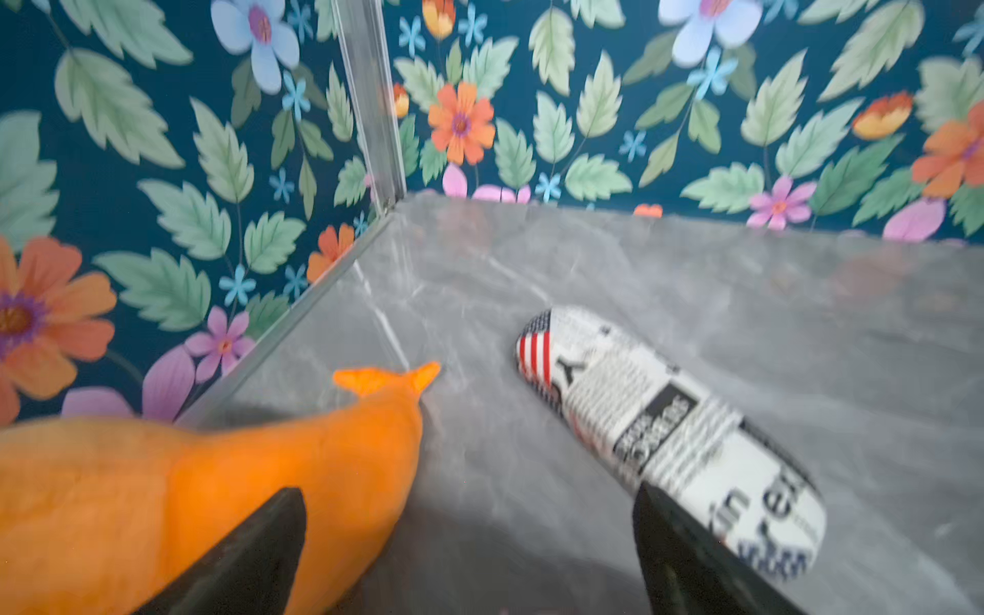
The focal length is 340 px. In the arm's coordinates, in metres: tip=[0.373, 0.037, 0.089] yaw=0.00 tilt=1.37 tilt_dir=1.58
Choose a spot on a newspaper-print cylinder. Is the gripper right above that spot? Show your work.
Newspaper-print cylinder: pixel (665, 431)
Going straight down, the gripper lands at: (483, 600)
Gap right in the picture ≈ 0.090 m
Gap up in the picture ≈ 0.053 m
Picture right, in the arm's axes = (cos(yaw), sin(yaw)) = (cos(0.00), sin(0.00)) = (1.000, 0.000)
Picture up, in the arm's axes = (-sin(yaw), cos(yaw)) = (0.000, 1.000)
Move = gap right * picture right + gap up * picture up = 0.090 * (1.000, 0.000) + 0.053 * (0.000, 1.000) = (0.090, 0.053) m
Target = tip + move = (0.373, 0.037) + (0.090, 0.053) = (0.463, 0.090) m
Distance to move = sqrt(0.090^2 + 0.053^2) = 0.104 m
Lined up (within 0.02 m)? 0.104 >= 0.02, so no
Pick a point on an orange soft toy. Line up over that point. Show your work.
Orange soft toy: pixel (213, 479)
Going straight down, the gripper lands at: (483, 600)
Gap right in the picture ≈ -0.091 m
Gap up in the picture ≈ 0.016 m
Picture right, in the arm's axes = (cos(yaw), sin(yaw)) = (cos(0.00), sin(0.00)) = (1.000, 0.000)
Picture up, in the arm's axes = (-sin(yaw), cos(yaw)) = (0.000, 1.000)
Move = gap right * picture right + gap up * picture up = -0.091 * (1.000, 0.000) + 0.016 * (0.000, 1.000) = (-0.091, 0.016) m
Target = tip + move = (0.373, 0.037) + (-0.091, 0.016) = (0.282, 0.053) m
Distance to move = sqrt((-0.091)^2 + 0.016^2) = 0.092 m
Already lined up (within 0.02 m)? 0.092 >= 0.02, so no
